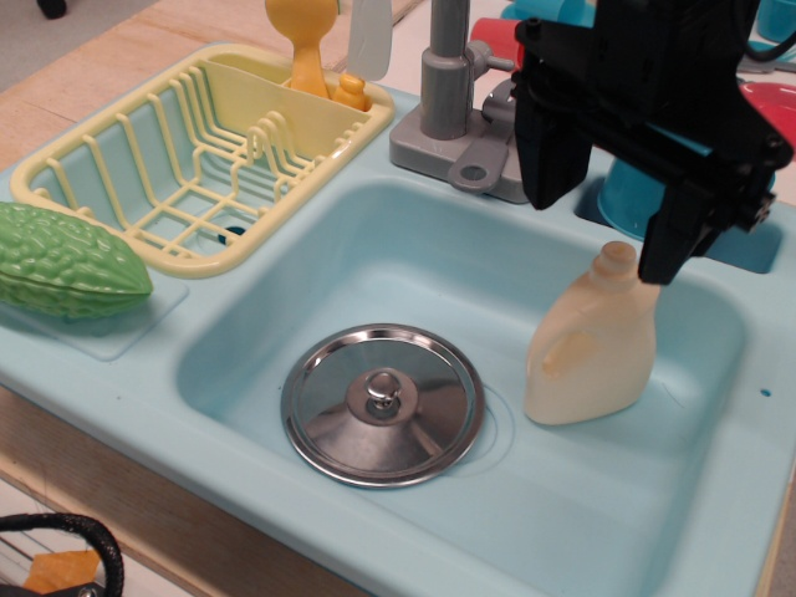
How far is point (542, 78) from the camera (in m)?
0.265
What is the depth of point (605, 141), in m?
0.258
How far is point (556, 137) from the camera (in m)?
0.274
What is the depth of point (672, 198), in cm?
23.5
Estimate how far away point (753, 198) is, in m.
0.226
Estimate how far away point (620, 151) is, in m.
0.255
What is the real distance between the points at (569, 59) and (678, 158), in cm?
4.8
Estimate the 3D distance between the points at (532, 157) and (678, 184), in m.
0.061
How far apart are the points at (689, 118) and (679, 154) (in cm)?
1.9
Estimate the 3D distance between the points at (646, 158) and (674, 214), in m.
0.023
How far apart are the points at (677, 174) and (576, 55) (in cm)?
5.2
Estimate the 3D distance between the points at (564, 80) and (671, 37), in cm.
5.8
